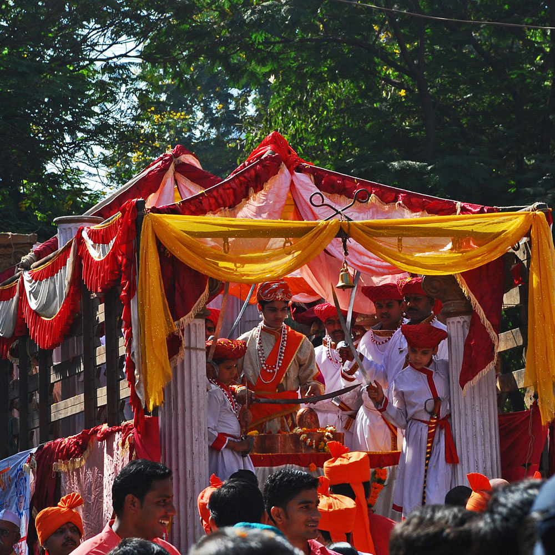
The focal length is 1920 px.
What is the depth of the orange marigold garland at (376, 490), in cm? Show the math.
Opposite edges: (377, 468), (371, 508)
Actual size: about 36.2 cm
Apparent size = sqrt((377 - 371)^2 + (508 - 468)^2) = 40 px
Depth = focal length * actual size / apparent size = 1920 * 36.2 / 40 = 1737.6 cm
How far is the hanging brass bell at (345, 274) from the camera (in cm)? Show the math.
Opposite edges: (345, 261), (338, 288)
Actual size: about 24.3 cm
Apparent size = sqrt((345 - 338)^2 + (288 - 261)^2) = 28 px
Depth = focal length * actual size / apparent size = 1920 * 24.3 / 28 = 1666.3 cm
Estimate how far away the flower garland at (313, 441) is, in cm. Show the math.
Opposite edges: (292, 432), (336, 431)
Actual size: about 38.5 cm
Apparent size = sqrt((336 - 292)^2 + (432 - 431)^2) = 44 px
Depth = focal length * actual size / apparent size = 1920 * 38.5 / 44 = 1680.0 cm
